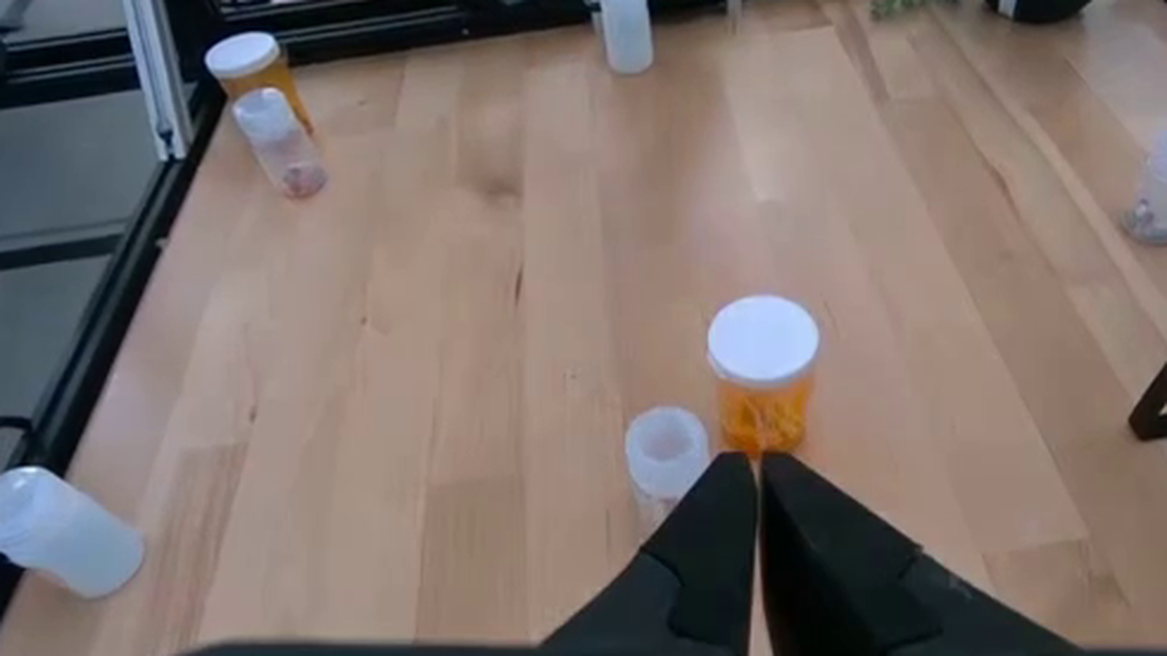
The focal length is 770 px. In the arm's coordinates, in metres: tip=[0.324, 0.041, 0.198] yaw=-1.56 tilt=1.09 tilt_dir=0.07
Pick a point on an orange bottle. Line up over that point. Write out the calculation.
Orange bottle: pixel (761, 369)
Going straight down, the gripper lands: below the image
Error right in the image ≈ 0.009 m
Error up in the image ≈ 0.140 m
Image right, in the arm's axes = (cos(yaw), sin(yaw)) = (cos(-1.56), sin(-1.56)) = (0.011, -1.000)
Image up, in the arm's axes = (-sin(yaw), cos(yaw)) = (1.000, 0.011)
Move = error right · image right + error up · image up = 0.009 · (0.011, -1.000) + 0.140 · (1.000, 0.011) = (0.140, -0.007) m
Goal = tip + move = (0.324, 0.041) + (0.140, -0.007) = (0.464, 0.034) m
Length of the move = √(0.140² + (-0.007)²) = 0.140 m
Lined up before moving (within 0.02 m)? 0.140 ≥ 0.02, so no
